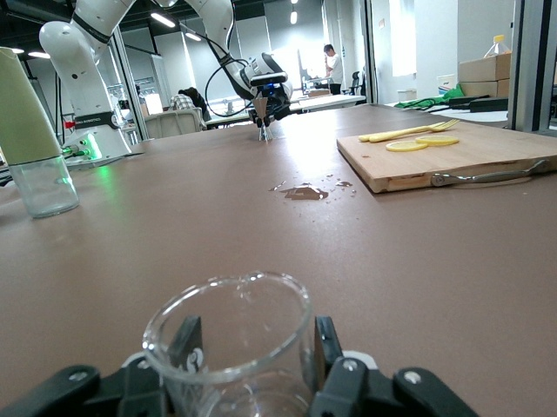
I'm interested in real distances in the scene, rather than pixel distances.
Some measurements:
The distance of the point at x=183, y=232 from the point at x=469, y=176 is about 0.303 meters.
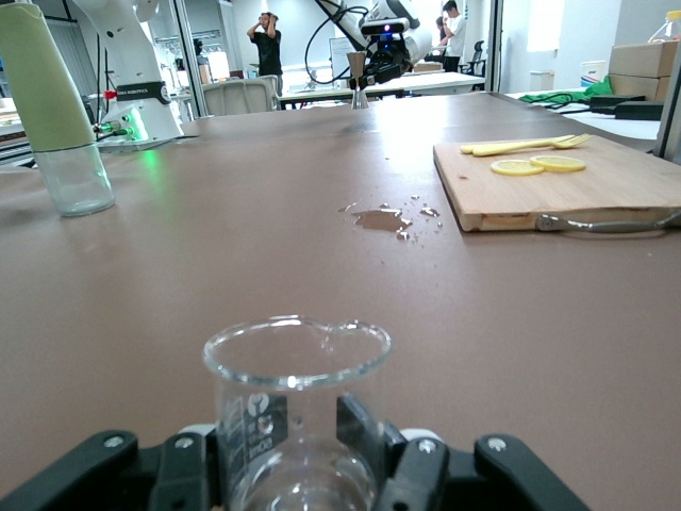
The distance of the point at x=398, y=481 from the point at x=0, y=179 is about 1.007 meters.
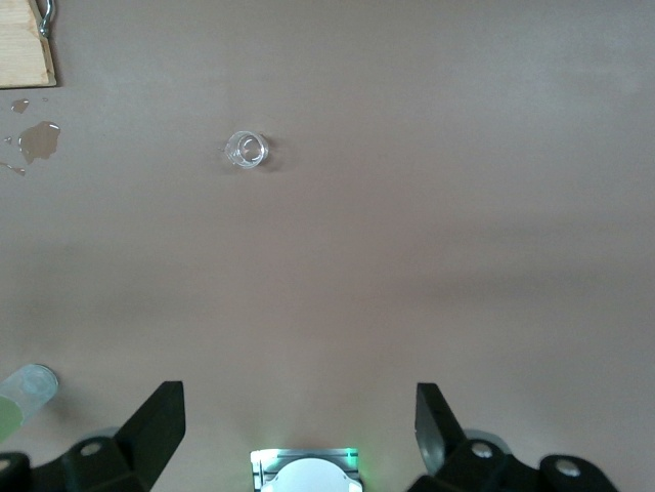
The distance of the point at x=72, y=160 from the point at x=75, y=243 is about 0.129 meters.
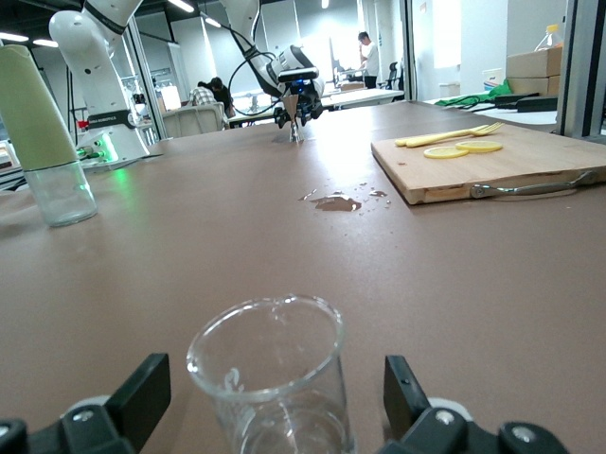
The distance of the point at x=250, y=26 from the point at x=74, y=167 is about 0.667 meters.
